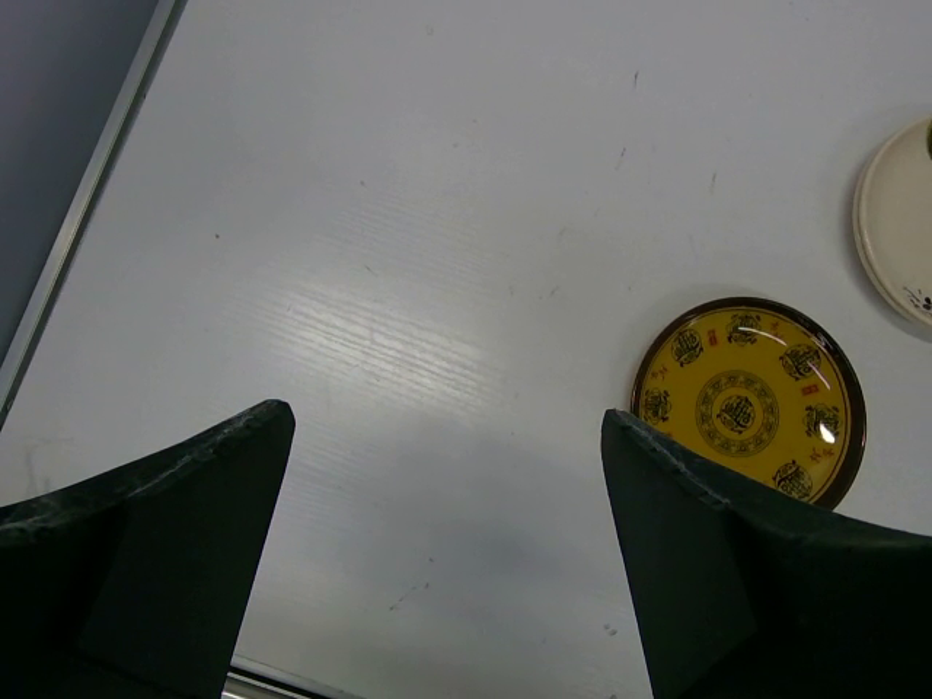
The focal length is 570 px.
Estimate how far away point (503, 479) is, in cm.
34.9
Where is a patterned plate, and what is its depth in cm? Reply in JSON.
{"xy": [743, 379], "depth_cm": 36.1}
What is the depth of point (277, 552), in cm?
33.7
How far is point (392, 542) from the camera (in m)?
0.341
